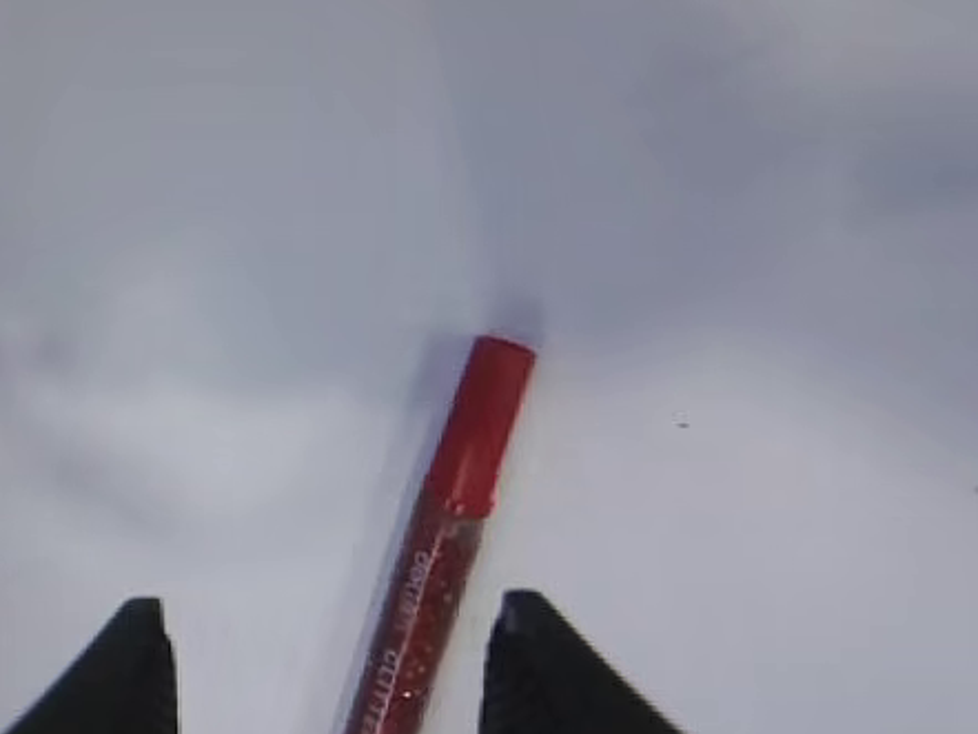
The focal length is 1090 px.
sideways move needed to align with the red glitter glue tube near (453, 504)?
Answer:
It's 2.5 cm right.
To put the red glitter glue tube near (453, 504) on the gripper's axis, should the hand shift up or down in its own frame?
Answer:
Shift down.
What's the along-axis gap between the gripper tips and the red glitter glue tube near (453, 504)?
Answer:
Approximately 7.2 cm.
